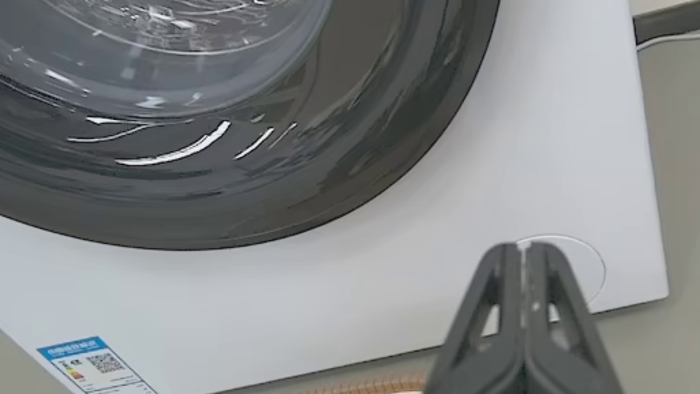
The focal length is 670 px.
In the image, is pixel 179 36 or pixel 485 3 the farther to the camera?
pixel 179 36

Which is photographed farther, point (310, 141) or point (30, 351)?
point (30, 351)

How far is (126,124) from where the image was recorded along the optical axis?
510mm

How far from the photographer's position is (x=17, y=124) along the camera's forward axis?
1.706 ft

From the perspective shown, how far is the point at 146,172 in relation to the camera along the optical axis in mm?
513

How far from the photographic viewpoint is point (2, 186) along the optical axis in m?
0.538

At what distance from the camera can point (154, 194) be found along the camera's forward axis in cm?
51.6

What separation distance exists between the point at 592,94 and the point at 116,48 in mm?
330

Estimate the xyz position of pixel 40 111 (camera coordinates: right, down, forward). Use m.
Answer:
(-0.206, -0.058, 0.517)

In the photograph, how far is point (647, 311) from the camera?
0.566 meters

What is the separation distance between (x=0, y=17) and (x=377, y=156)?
26.5 cm

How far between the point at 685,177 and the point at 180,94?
1.672 feet

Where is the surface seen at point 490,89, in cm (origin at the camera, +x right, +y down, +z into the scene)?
(9.5, -7.4, 45.6)

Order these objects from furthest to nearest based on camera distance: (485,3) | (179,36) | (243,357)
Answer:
(243,357) → (179,36) → (485,3)

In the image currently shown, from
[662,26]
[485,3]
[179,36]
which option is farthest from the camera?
[662,26]

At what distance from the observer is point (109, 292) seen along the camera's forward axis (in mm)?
635

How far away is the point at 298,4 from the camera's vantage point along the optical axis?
1.425ft

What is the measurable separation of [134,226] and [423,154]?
21.9 cm

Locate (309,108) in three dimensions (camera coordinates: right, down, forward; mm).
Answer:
(-25, -57, 453)

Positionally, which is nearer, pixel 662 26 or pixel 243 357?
pixel 243 357

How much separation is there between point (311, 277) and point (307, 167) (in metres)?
0.144

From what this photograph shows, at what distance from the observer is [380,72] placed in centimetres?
42.9

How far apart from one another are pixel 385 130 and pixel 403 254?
0.142m
